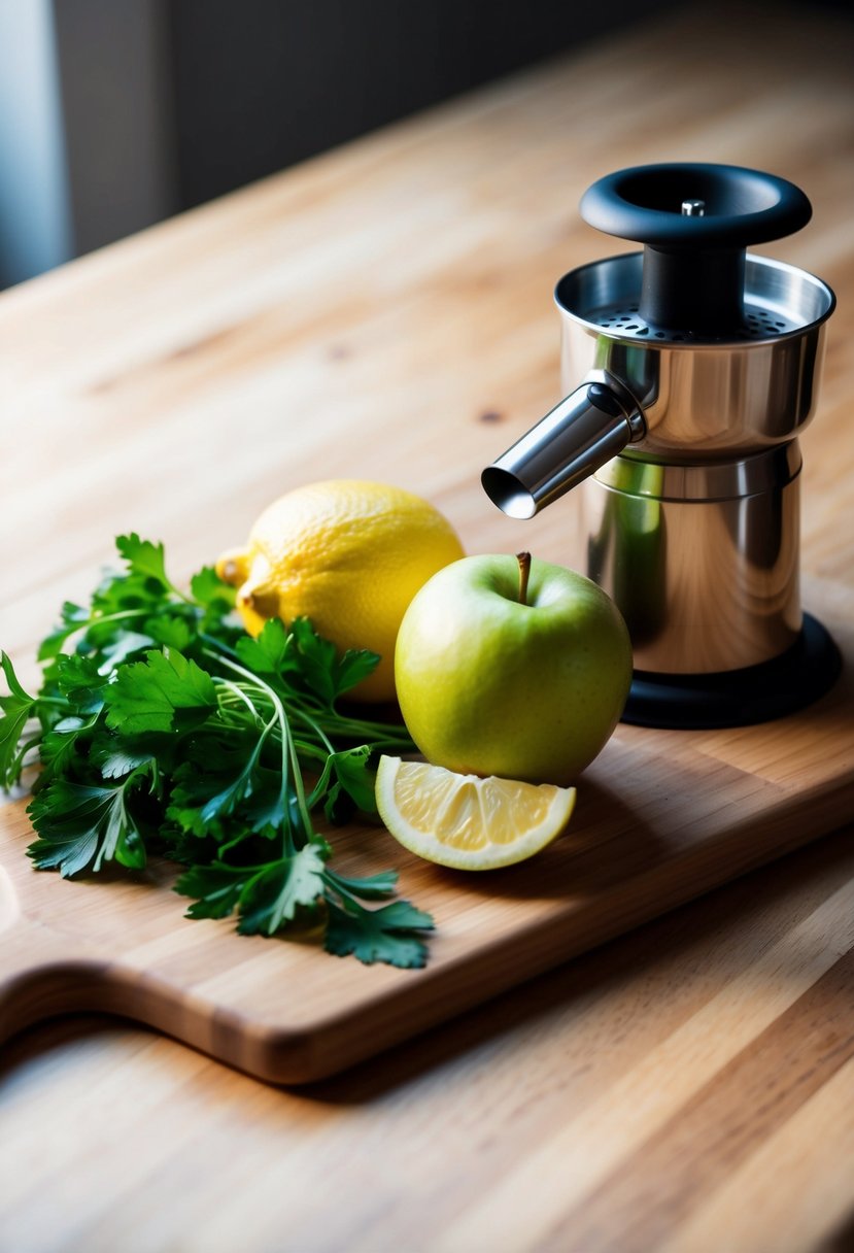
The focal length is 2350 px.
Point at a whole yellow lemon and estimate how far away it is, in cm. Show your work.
Pixel: (342, 567)
Edges: (219, 576), (463, 551)
Apparent size = sqrt((463 - 219)^2 + (576 - 551)^2) = 245 px
Actual size ≈ 8.7 cm
Depth = focal length * actual size / apparent size = 2350 * 8.7 / 245 = 83.4 cm
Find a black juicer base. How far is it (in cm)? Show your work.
Pixel: (739, 689)
Edges: (621, 719), (840, 662)
Apparent size = sqrt((840 - 621)^2 + (719 - 662)^2) = 226 px
Actual size ≈ 8.1 cm
Depth = focal length * actual size / apparent size = 2350 * 8.1 / 226 = 84.2 cm
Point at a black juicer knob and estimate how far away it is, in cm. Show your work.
Pixel: (694, 236)
Edges: (581, 215), (799, 228)
Apparent size = sqrt((799 - 581)^2 + (228 - 215)^2) = 218 px
Actual size ≈ 7.4 cm
Depth = focal length * actual size / apparent size = 2350 * 7.4 / 218 = 79.8 cm
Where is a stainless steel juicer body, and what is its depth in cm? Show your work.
Pixel: (683, 436)
Edges: (686, 169), (690, 722)
Apparent size = sqrt((690 - 686)^2 + (722 - 169)^2) = 553 px
Actual size ≈ 19.3 cm
Depth = focal length * actual size / apparent size = 2350 * 19.3 / 553 = 82.0 cm
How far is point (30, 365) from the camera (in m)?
1.124
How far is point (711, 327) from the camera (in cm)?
80.6
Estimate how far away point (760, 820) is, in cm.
78.7
